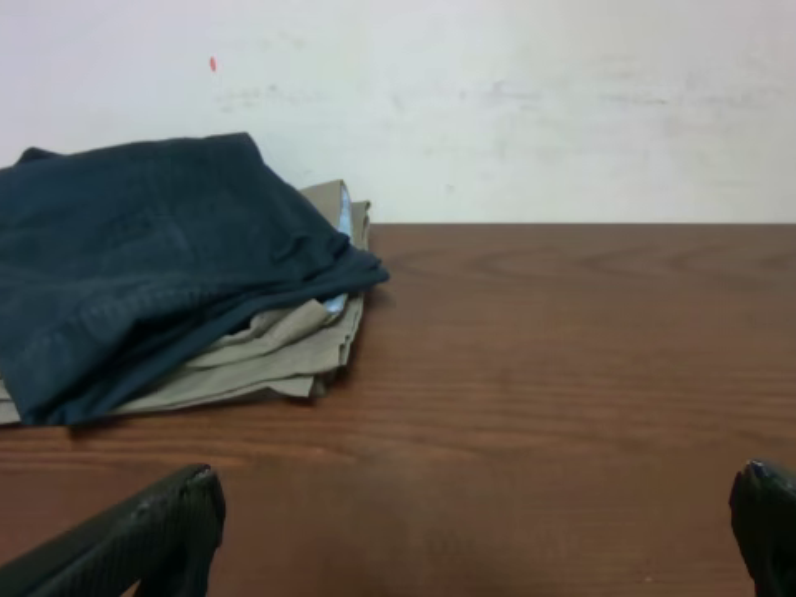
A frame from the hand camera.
TCP approach offset of the navy shorts at (130, 249)	30.5 centimetres
sideways move to the navy shorts at (130, 249)	26.2 centimetres to the left
